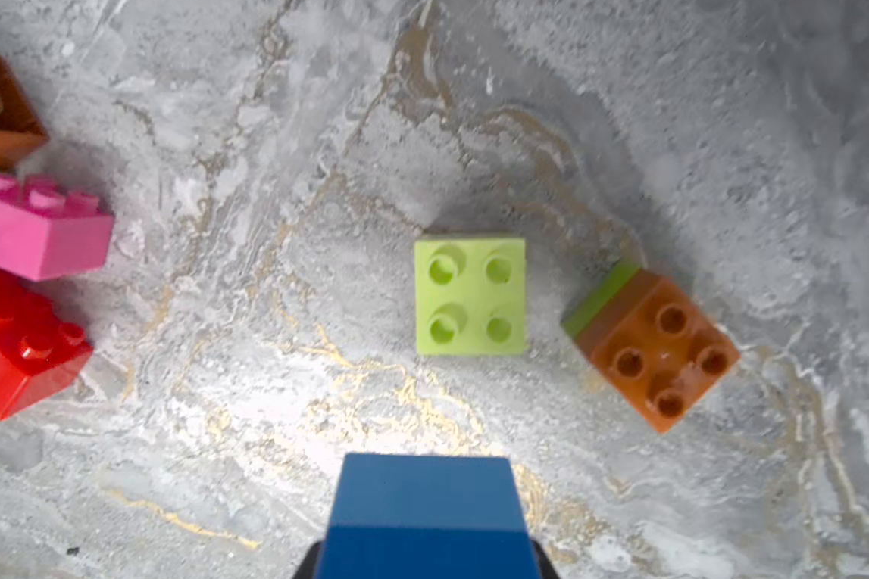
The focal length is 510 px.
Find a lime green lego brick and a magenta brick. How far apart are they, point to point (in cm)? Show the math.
Lime green lego brick: pixel (468, 270), depth ≈ 14.5 cm
Magenta brick: pixel (34, 229), depth ≈ 15.8 cm
Gap across the image ≈ 13.4 cm
Depth gap = 15.8 − 14.5 = 1.3 cm
Total distance = √(gap across the image² + depth gap²) = √(13.4² + 1.3²) = 13.5 cm
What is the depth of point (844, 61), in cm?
16.8
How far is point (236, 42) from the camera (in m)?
0.18
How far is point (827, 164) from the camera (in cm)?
17.3
